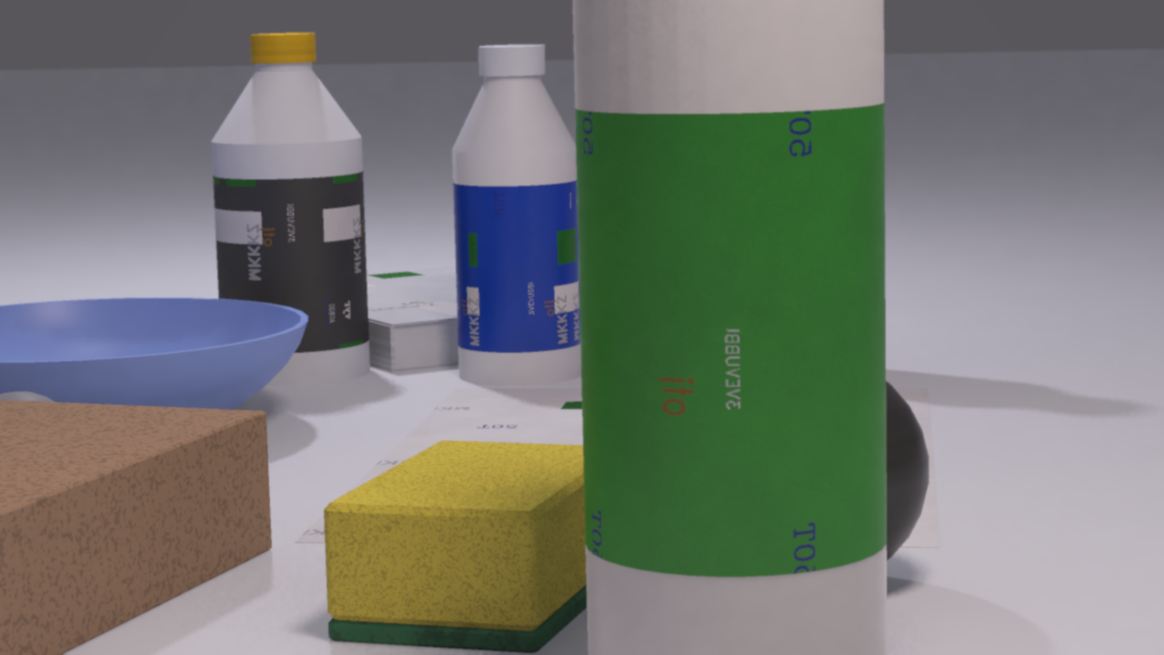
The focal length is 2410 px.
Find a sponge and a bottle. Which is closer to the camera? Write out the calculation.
Sponge: at (461, 549), depth ≈ 65.7 cm
Bottle: at (516, 228), depth ≈ 108.0 cm
Depths: 65.7 < 108.0
Closer: sponge
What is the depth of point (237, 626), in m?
0.692
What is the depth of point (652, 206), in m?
0.567
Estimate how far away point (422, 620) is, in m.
0.664
